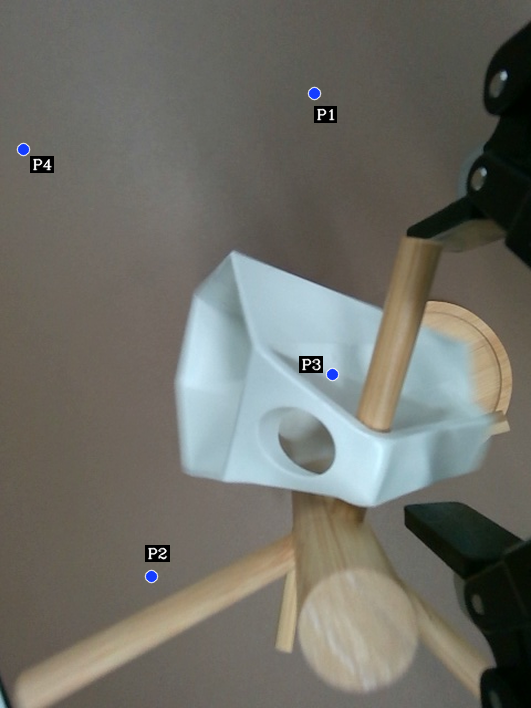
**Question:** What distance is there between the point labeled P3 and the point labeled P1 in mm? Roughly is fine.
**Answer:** Best guess: 356 millimeters.

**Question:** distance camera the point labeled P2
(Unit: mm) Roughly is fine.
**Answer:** The point labeled P2 sits about 374 millimeters away.

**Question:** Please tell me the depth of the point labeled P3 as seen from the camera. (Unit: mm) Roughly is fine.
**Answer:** About 133 millimeters from the camera.

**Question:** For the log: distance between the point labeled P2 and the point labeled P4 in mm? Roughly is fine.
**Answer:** It's about 408 millimeters.

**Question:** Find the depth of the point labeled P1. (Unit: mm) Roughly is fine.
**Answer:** I'd say 391 millimeters.

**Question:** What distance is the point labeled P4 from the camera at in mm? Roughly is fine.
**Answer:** It's roughly 398 millimeters from the lens.

